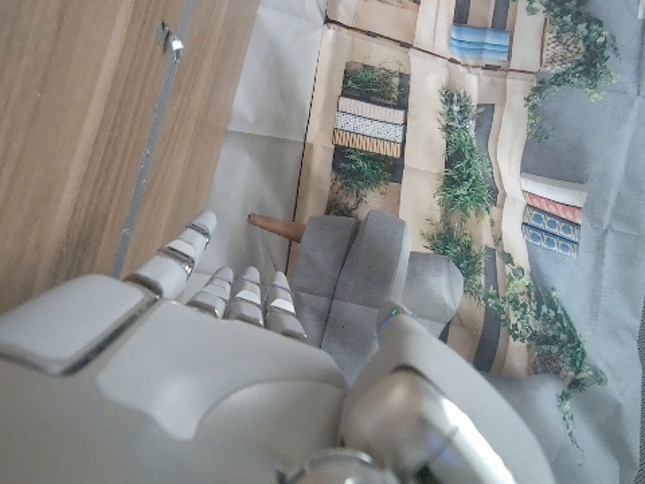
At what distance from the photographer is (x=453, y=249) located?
0.52 meters

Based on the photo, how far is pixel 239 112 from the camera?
51.0 cm

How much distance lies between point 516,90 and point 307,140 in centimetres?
43.8

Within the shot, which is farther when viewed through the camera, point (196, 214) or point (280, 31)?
point (280, 31)

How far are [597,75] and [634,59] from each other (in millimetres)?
75

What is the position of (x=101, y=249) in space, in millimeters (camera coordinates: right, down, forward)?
(-157, 5, 200)

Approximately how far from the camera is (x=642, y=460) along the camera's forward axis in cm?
61.5

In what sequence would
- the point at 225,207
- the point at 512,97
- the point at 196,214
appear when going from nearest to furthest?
the point at 196,214
the point at 225,207
the point at 512,97

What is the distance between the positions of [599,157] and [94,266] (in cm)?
83.3

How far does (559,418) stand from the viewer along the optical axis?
0.55 meters

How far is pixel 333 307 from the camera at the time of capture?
52.3 centimetres

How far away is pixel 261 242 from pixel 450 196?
0.34m

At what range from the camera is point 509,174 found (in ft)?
1.99

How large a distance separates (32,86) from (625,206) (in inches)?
34.69

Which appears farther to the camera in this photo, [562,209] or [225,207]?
[562,209]

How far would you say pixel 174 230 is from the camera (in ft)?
1.15

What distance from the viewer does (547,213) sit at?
61.2 centimetres

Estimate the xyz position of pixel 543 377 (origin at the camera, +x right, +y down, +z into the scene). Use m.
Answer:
(0.380, 0.217, 0.540)

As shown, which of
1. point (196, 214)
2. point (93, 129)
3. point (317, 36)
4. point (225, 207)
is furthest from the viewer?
point (317, 36)

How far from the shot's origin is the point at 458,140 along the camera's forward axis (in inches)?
22.43

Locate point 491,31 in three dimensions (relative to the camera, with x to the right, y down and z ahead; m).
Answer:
(0.336, -0.390, 0.642)

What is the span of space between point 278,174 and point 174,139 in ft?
0.78

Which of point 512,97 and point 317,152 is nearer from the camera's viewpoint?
point 317,152
